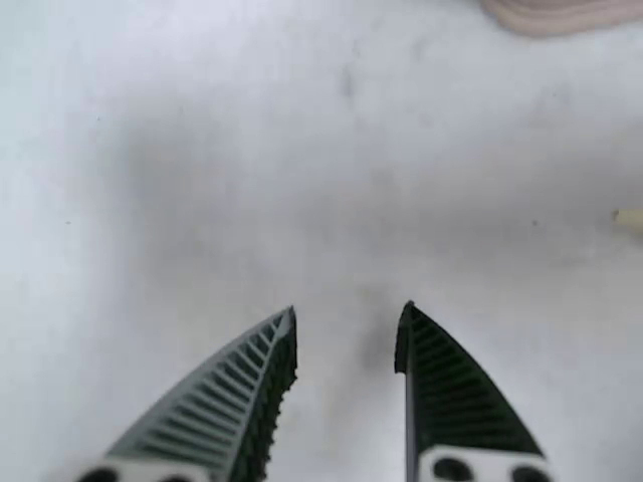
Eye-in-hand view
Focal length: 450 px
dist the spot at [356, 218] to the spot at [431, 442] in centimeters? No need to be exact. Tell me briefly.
Around 10 cm.

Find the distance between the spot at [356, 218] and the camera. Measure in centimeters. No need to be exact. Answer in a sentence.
Its depth is about 18 cm.

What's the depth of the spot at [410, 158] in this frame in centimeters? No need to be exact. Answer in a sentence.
It's roughly 17 cm from the lens.

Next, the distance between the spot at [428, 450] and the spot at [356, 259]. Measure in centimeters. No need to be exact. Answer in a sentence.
I'd say 10 cm.

